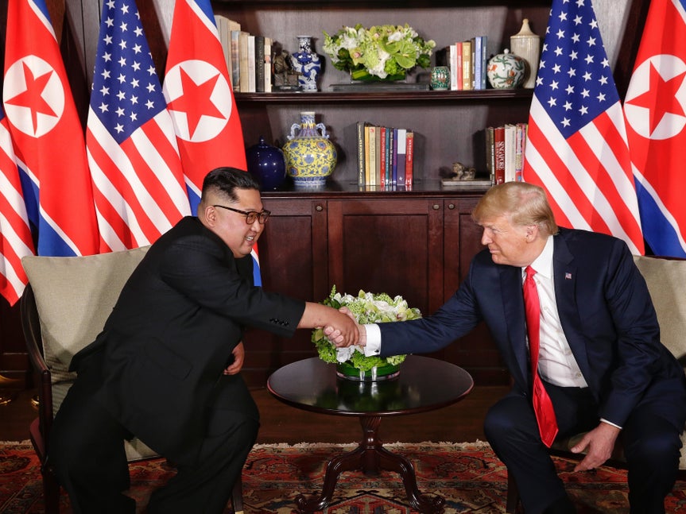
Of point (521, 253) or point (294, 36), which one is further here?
point (294, 36)

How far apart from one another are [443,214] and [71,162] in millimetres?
1874

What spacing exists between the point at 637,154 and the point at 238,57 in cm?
209

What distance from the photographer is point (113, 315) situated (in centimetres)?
265

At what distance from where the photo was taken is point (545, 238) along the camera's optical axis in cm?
260

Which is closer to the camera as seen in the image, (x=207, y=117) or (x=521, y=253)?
(x=521, y=253)

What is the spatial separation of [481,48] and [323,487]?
7.94ft

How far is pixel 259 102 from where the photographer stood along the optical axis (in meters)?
4.40

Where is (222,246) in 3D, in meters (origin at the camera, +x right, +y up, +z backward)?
(-0.38, 0.03, -2.59)

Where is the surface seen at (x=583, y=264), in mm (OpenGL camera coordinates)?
(766, -25, -2561)

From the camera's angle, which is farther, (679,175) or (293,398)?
(679,175)

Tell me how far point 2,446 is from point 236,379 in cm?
143

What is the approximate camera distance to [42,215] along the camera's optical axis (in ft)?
13.0

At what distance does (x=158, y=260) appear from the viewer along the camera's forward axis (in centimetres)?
257

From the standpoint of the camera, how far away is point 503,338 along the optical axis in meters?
2.69

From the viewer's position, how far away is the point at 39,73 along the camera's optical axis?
3.95 metres

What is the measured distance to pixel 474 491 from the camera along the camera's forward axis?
3.09 meters

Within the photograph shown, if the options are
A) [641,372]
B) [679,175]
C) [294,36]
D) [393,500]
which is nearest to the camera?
[641,372]

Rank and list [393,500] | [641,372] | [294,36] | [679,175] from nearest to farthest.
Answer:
[641,372]
[393,500]
[679,175]
[294,36]

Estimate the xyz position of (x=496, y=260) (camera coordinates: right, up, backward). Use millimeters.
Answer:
(497, -10, -2614)

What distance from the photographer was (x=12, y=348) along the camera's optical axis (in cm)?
449

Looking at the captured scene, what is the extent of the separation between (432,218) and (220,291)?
192 centimetres

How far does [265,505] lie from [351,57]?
2.32 m
